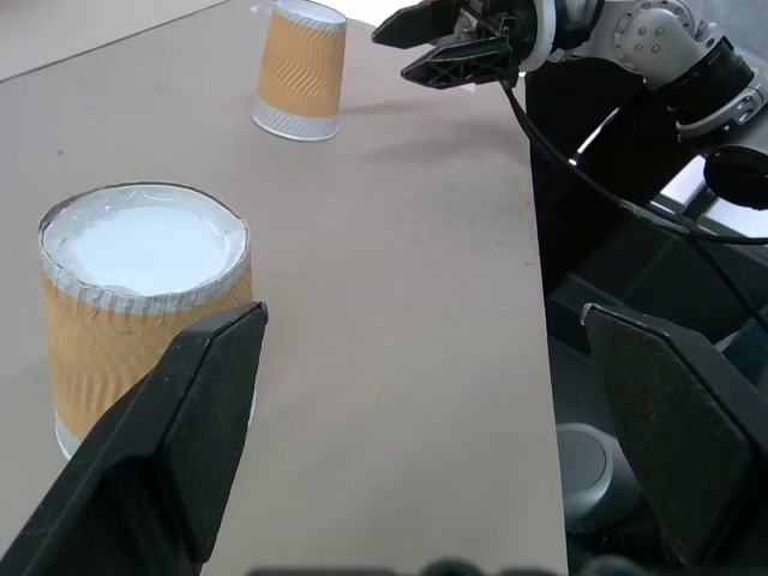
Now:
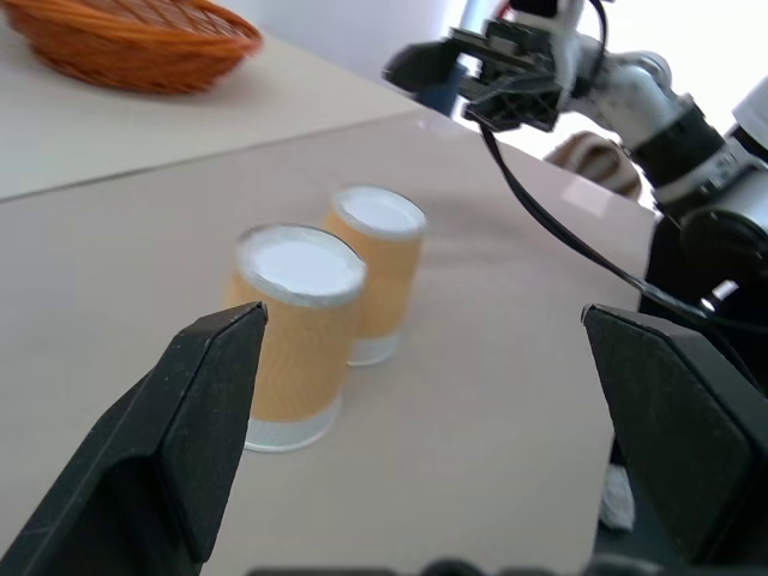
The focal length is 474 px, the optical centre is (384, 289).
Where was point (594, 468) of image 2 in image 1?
[541, 378]
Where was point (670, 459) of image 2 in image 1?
on the gripper
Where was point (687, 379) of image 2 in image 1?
on the gripper
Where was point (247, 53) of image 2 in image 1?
out of view
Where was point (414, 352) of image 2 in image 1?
[321, 303]
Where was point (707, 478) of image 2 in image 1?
on the gripper
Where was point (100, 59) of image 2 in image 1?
out of view
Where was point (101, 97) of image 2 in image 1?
out of view
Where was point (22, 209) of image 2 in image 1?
out of view
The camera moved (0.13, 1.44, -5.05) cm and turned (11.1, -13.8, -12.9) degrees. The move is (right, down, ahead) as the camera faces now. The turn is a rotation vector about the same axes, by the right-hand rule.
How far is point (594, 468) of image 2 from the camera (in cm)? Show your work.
In image 1: (541, 378)
Lens distortion: small
Corrected for the turn = (541, 378) rotated by (-11.1, 13.8, 12.9) degrees = (656, 550)
Shift in y = 550 - 468 = 82 px
Pixels from centre = 550 - 289 = 261 px
Depth = (focal length * move down - pixels from centre * move ahead) / shift = (474 * 1.44 - 261 * (-5.05)) / 82 = (682.56 - (-1318.05)) / 82 = 2000.61 / 82 = 24.4 cm
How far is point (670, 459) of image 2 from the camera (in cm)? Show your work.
In image 1: it moves with the camera, so can't triangulate
Depth ~ 7.3 cm
